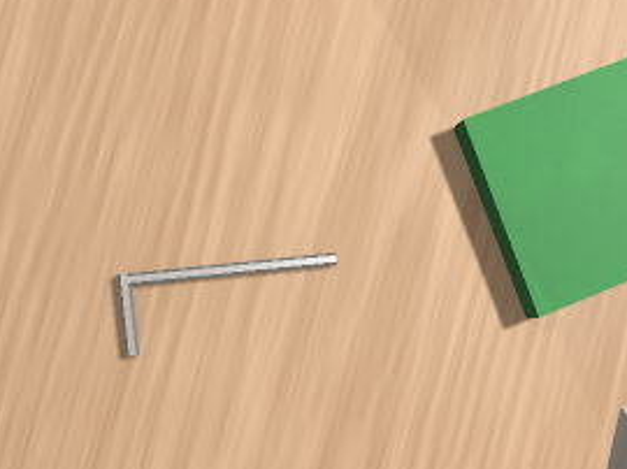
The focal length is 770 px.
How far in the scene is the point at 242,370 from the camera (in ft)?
0.589

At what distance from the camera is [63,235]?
177mm

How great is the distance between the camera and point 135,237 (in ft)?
0.591

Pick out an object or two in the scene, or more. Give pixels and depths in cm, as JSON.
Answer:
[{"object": "tile", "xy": [586, 184], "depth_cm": 19.4}, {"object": "hex key", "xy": [203, 272], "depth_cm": 17.9}]

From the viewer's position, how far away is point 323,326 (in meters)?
0.185

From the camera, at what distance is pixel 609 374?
0.641ft

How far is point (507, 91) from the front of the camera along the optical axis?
0.660 feet

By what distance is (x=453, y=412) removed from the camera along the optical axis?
18.7cm
